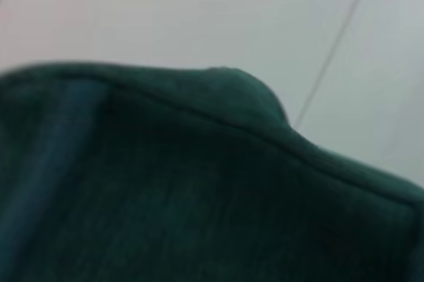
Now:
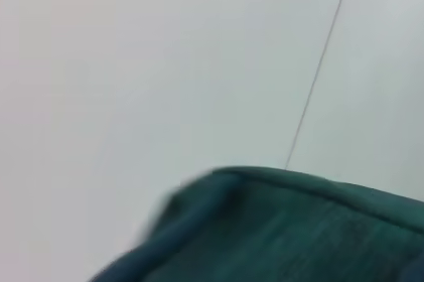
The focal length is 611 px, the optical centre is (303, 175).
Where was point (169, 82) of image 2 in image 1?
[179, 56]
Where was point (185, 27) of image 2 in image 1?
[200, 8]
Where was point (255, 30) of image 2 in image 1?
[266, 22]
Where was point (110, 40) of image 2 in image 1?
[127, 8]
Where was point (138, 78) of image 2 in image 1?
[150, 47]
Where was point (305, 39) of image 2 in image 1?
[313, 39]
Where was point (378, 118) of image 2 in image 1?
[378, 127]
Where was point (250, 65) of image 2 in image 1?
[257, 55]
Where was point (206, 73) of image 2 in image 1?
[215, 54]
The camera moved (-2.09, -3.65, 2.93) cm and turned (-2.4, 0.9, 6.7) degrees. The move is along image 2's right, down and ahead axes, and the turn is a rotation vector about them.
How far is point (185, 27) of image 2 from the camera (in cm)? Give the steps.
In image 1: (200, 8)
Lens distortion: small
Corrected for the turn = (200, 8) rotated by (2.4, -0.9, -6.7) degrees = (168, -6)
Shift in y = -6 - 27 = -33 px
Pixels from centre = -6 - 175 = -181 px
Depth = (focal length * move down - pixels from centre * move ahead) / shift = (611 * (-3.65) - (-181) * 2.93) / (-33) = (-2230.15 - (-530.33)) / (-33) = -1699.82 / (-33) = 51.5 cm
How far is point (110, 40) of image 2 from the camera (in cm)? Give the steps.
In image 1: (127, 8)
Lens distortion: small
Corrected for the turn = (127, 8) rotated by (2.4, -0.9, -6.7) degrees = (94, 2)
Shift in y = 2 - 40 = -38 px
Pixels from centre = 2 - 175 = -173 px
Depth = (focal length * move down - pixels from centre * move ahead) / shift = (611 * (-3.65) - (-173) * 2.93) / (-38) = (-2230.15 - (-506.89)) / (-38) = -1723.26 / (-38) = 45.3 cm
